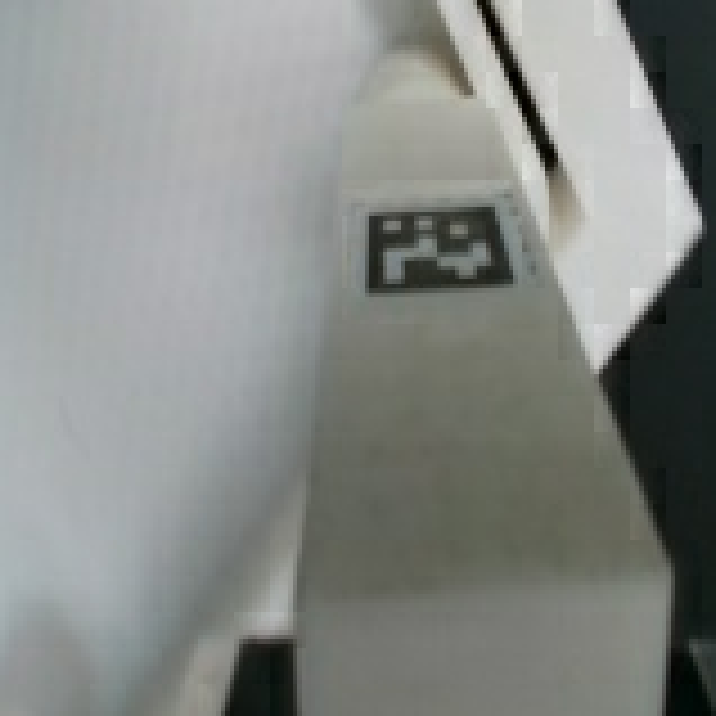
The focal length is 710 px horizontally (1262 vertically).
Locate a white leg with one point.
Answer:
[475, 497]

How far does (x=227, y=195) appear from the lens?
189 millimetres

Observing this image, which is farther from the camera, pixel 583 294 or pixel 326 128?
pixel 326 128

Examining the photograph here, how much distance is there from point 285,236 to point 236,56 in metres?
0.029

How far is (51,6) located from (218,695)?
132mm

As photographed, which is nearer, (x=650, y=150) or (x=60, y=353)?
(x=650, y=150)

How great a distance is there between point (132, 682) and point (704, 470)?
17.4 centimetres

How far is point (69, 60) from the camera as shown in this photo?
0.599 ft

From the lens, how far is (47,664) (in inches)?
8.64

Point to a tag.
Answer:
[439, 249]

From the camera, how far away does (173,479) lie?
8.12 inches

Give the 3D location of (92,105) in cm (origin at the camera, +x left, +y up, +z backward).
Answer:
(6.6, 3.6, -18.5)

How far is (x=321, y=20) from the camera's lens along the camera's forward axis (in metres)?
0.179

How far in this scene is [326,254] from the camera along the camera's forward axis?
0.627ft

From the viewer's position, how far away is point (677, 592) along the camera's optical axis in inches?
8.42

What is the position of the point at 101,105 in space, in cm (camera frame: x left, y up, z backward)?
(6.4, 3.6, -18.5)

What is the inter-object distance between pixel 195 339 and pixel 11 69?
5.8 cm

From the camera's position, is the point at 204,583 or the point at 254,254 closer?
the point at 254,254

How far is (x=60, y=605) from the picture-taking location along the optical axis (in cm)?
21.5
